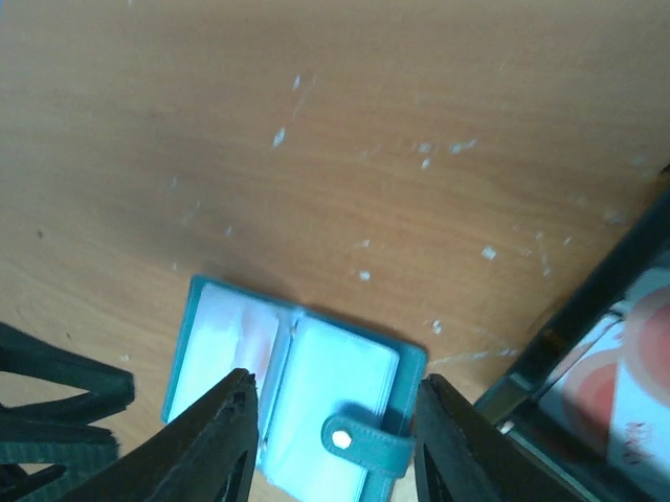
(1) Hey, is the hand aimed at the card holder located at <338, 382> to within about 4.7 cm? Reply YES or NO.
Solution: NO.
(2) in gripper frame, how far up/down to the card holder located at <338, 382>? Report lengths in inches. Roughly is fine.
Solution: Down by 4 in.
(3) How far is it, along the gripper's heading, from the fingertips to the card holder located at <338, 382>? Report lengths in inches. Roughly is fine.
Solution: About 4 in.
